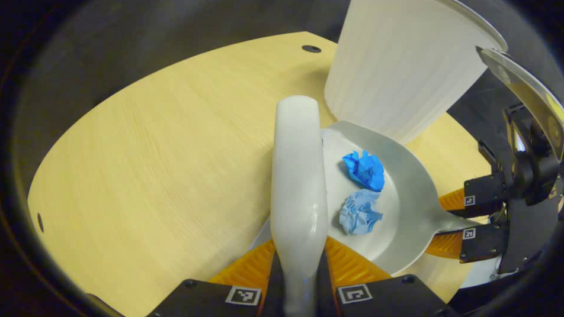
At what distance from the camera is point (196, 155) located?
0.782ft

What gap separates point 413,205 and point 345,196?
0.325 ft

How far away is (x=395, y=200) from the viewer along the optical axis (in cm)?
22.5

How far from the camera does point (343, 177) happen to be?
0.24 metres

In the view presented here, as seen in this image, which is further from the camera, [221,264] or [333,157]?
[333,157]

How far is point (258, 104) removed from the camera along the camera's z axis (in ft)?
1.00

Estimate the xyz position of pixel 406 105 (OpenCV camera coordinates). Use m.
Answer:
(0.157, -0.076, 0.195)

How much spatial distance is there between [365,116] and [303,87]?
0.503 feet

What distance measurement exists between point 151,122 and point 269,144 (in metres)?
0.21

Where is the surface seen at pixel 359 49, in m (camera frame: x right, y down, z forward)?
(0.094, -0.155, 0.185)

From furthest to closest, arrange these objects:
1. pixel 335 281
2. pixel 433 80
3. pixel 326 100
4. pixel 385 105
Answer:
pixel 326 100, pixel 385 105, pixel 433 80, pixel 335 281

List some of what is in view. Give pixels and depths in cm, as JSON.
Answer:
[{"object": "small broom", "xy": [298, 173], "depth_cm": 11.8}, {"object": "dustpan", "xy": [410, 203], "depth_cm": 20.9}]

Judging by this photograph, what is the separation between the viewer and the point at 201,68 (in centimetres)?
35.6

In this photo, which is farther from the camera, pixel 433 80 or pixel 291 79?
pixel 291 79

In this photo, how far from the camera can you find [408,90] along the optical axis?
0.17m

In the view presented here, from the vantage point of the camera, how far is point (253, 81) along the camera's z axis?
13.48 inches

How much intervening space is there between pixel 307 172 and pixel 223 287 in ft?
0.30

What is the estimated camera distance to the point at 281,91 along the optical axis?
0.33 meters
